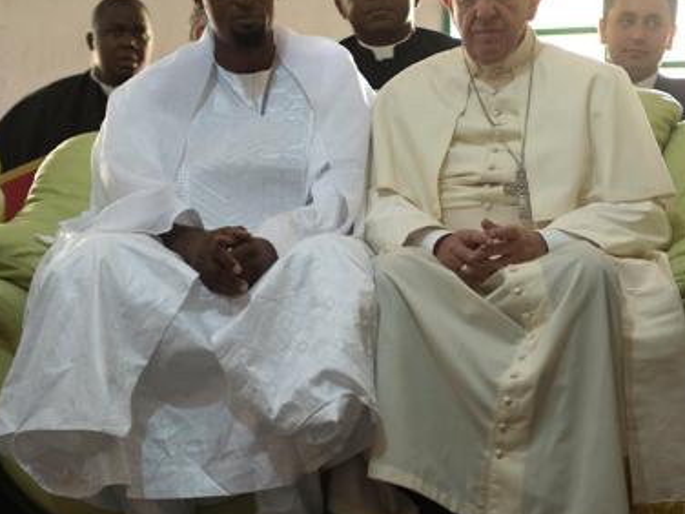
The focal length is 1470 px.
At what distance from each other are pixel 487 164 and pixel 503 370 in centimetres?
84

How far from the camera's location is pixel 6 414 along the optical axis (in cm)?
345

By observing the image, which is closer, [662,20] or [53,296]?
[53,296]

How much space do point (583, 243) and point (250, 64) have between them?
1263mm

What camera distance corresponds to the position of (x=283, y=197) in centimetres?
414

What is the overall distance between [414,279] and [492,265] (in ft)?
0.75

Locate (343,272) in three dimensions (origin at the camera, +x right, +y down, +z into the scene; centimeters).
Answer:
(0, 4, 349)

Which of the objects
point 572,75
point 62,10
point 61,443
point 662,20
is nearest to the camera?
point 61,443

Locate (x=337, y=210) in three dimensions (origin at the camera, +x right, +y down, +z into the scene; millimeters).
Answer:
(-12, -124, 3932)

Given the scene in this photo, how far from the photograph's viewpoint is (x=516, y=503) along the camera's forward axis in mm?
3269

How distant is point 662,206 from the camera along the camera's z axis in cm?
395

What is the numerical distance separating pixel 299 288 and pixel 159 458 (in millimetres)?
523

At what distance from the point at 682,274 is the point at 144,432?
4.47ft

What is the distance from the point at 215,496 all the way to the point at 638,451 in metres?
1.02

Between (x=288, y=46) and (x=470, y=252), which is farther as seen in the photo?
(x=288, y=46)

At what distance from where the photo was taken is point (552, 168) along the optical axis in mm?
3945

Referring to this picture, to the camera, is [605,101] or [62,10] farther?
[62,10]

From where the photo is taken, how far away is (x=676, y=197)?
4.15 metres

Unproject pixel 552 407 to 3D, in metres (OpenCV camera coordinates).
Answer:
(0.47, 0.34, 3.31)

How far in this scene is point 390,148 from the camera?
4.06 metres

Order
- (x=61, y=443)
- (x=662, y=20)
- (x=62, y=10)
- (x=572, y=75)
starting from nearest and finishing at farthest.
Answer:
(x=61, y=443) → (x=572, y=75) → (x=662, y=20) → (x=62, y=10)

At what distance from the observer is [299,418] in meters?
3.30

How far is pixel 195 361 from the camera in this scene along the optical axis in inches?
140
